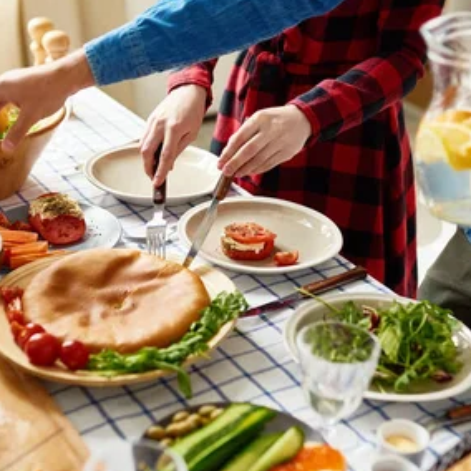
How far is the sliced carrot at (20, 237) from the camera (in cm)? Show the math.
Endpoints: (0, 235), (38, 238)
Real size ≈ 6.8 cm
Apparent size = √((38 − 0)² + (238 − 235)²) = 38 px
Focal length ≈ 960 px
Depth = focal length × real size ÷ apparent size = 960 × 6.8 ÷ 38 = 171.8 cm
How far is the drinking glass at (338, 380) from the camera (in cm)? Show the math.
Endpoints: (331, 321), (331, 440)
Real size ≈ 15.0 cm
Apparent size = 440 − 321 = 119 px
Depth = focal length × real size ÷ apparent size = 960 × 15.0 ÷ 119 = 121.0 cm
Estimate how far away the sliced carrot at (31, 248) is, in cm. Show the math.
Endpoints: (10, 247), (48, 247)
Real size ≈ 6.6 cm
Apparent size = 48 − 10 = 38 px
Depth = focal length × real size ÷ apparent size = 960 × 6.6 ÷ 38 = 166.7 cm
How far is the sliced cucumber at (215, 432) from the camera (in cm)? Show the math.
Endpoints: (178, 454), (248, 403)
Real size ≈ 10.7 cm
Apparent size = √((248 − 178)² + (454 − 403)²) = 87 px
Depth = focal length × real size ÷ apparent size = 960 × 10.7 ÷ 87 = 118.1 cm
